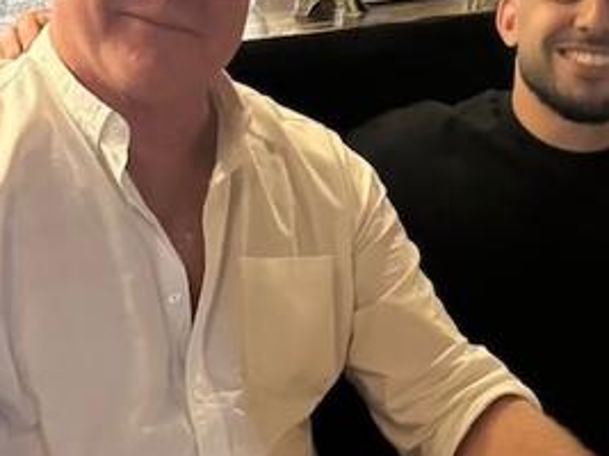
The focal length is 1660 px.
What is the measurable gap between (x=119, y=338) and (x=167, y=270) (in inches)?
3.3

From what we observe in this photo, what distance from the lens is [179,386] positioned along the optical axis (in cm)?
173

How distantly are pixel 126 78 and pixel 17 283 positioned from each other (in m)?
0.24

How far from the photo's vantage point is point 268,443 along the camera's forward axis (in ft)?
5.86

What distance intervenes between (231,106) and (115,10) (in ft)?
0.57

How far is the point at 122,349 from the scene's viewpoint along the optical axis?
1701 millimetres

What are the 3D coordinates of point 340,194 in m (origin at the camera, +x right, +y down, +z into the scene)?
(0.04, -0.04, 1.91)

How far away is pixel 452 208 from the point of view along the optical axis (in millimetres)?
2271

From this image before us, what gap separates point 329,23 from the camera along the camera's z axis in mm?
2504

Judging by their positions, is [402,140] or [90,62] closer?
[90,62]

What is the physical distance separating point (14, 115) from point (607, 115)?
87cm

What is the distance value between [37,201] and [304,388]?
363 mm

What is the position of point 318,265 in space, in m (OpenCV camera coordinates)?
(0.02, 0.04, 1.85)

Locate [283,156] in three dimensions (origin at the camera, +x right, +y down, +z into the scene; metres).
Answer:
(-0.02, -0.08, 1.90)

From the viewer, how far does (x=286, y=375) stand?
1.81m

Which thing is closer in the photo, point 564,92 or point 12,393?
point 12,393

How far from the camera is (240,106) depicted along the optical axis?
186 centimetres

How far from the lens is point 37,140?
171 centimetres

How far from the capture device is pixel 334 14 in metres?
2.57

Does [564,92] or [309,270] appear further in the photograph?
[564,92]

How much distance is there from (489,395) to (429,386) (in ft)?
0.25
